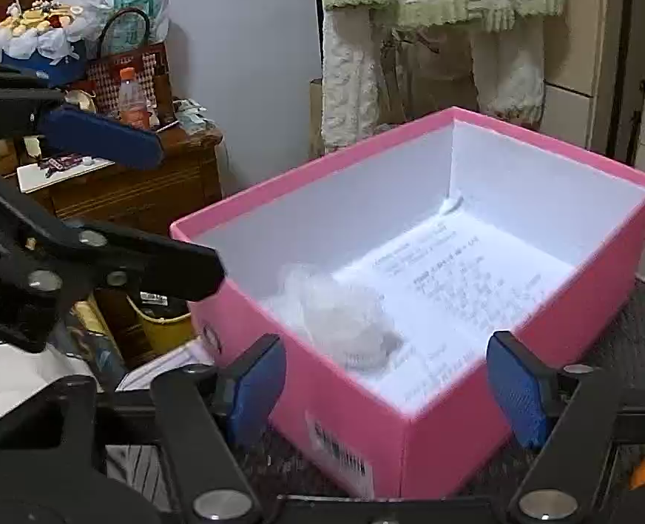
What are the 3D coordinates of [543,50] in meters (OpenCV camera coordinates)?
(0.543, -0.524, 1.221)

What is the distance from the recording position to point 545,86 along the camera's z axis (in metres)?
1.266

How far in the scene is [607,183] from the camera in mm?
385

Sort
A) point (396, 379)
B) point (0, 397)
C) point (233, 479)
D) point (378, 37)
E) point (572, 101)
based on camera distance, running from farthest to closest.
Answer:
point (572, 101) → point (378, 37) → point (0, 397) → point (396, 379) → point (233, 479)

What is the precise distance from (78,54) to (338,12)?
0.608 metres

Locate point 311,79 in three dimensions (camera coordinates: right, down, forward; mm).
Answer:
(-40, -567, 1662)

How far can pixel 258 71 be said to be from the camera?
1571mm

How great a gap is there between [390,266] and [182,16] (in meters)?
1.206

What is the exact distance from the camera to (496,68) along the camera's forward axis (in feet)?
4.050

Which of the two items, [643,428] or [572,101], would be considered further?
[572,101]

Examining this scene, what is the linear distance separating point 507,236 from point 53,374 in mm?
657

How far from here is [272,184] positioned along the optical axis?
38.0 centimetres

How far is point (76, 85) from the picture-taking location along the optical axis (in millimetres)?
1148

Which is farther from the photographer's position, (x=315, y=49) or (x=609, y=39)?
(x=315, y=49)

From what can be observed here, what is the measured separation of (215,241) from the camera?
365mm

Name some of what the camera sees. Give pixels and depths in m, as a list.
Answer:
- pink box [466,412]: 0.245 m
- wooden bedside table [133,190]: 1.151 m

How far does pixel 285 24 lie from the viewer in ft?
5.038

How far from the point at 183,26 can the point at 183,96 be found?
20.2 cm
